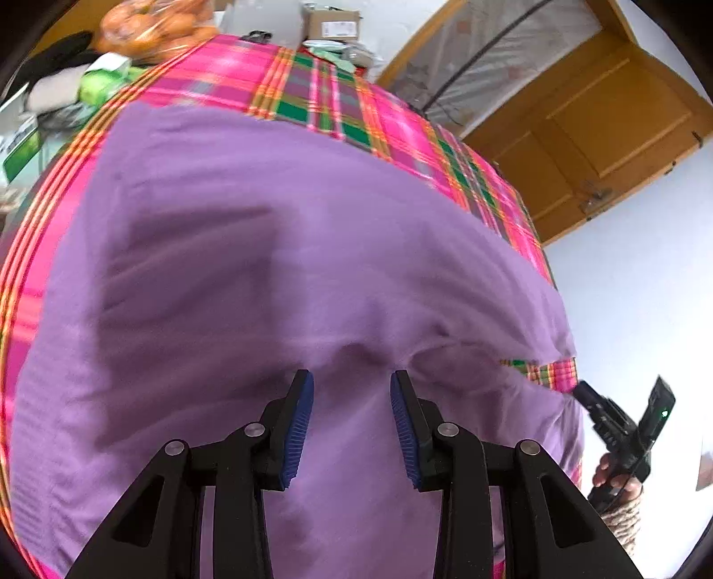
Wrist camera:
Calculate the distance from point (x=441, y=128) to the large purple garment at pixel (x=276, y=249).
49.9 cm
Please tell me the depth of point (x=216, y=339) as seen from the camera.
11.3 cm
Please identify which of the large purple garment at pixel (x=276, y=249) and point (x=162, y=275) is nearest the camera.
Point (x=162, y=275)
